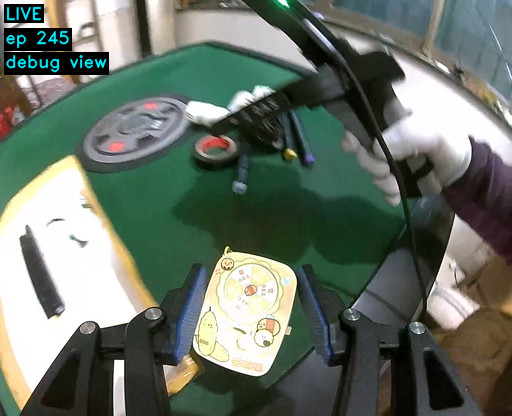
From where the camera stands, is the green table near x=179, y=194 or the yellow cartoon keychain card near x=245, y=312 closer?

the yellow cartoon keychain card

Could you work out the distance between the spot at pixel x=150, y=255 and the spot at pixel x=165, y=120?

about 23.8 centimetres

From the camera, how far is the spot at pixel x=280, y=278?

about 12.3 centimetres

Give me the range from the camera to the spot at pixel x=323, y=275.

about 20.5 centimetres

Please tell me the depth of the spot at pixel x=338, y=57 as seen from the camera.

about 10.9 centimetres

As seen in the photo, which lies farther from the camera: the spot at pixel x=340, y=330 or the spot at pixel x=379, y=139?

the spot at pixel x=379, y=139

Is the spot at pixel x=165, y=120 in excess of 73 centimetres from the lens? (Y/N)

N

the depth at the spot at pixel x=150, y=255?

about 20.5 centimetres

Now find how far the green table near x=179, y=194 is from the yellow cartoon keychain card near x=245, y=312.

about 17.3 centimetres

